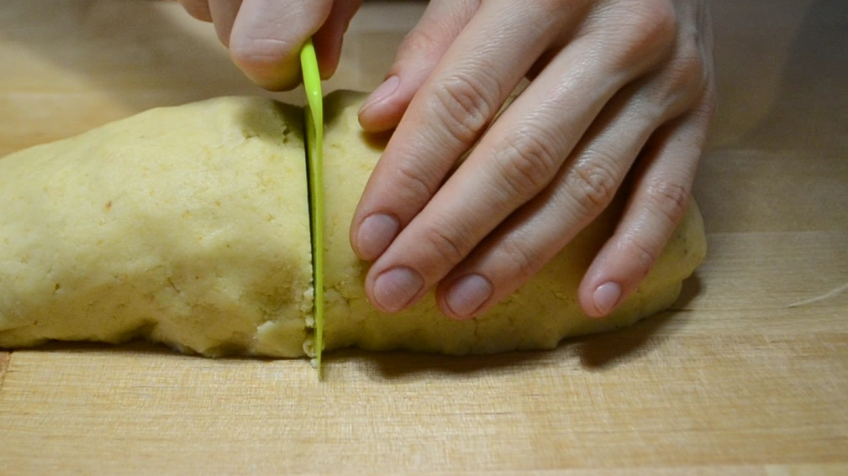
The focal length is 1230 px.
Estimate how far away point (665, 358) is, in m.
0.402
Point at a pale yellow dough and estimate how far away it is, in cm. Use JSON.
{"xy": [217, 243], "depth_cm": 38.7}
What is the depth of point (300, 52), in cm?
38.4
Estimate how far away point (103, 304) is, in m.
0.398
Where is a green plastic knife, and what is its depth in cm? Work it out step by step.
Location: (315, 185)
Edge pixels: (308, 43), (321, 379)
Size in pixels = √((321 − 308)² + (379 − 43)²) = 336 px
Actual size ≈ 10.4 cm
Distance = focal length × actual size ÷ size in pixels = 1230 × 10.4 ÷ 336 = 38.1 cm
